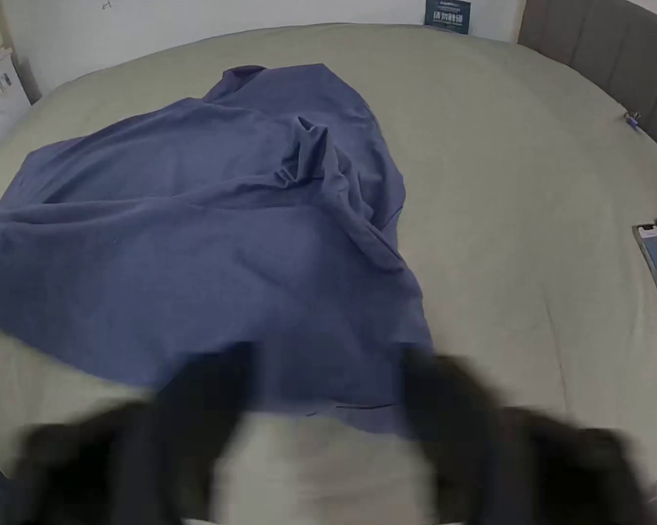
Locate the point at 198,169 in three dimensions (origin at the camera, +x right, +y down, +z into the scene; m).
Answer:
(-0.147, -0.101, 0.278)

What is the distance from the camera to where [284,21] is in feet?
2.23

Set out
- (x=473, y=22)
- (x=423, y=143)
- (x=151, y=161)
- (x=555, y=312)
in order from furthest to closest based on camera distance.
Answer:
1. (x=473, y=22)
2. (x=151, y=161)
3. (x=423, y=143)
4. (x=555, y=312)

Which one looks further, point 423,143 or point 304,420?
point 423,143

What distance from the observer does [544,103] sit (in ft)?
1.05

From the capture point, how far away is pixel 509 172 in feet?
0.77

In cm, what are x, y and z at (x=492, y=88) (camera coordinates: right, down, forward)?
(27.5, -27.7, 34.2)

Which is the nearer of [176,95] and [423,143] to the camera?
[423,143]

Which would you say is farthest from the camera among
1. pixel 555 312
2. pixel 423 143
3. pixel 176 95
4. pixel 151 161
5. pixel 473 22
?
pixel 473 22

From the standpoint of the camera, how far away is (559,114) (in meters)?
0.30

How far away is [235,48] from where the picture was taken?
20.04 inches

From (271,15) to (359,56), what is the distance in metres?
0.56

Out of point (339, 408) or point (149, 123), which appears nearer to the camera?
point (339, 408)

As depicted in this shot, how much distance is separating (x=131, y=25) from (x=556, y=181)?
1.31 metres

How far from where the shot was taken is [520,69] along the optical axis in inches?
15.99

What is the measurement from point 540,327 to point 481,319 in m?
0.05

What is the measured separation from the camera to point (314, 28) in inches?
23.61

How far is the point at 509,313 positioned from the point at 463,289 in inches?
1.55

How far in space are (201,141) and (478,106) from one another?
0.38m

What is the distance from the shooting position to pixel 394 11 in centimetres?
64.9

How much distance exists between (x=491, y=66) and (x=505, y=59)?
0.12 meters

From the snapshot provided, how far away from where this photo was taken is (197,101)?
1.084 feet

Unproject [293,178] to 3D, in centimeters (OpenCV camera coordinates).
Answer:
(-3.4, -8.1, 25.7)
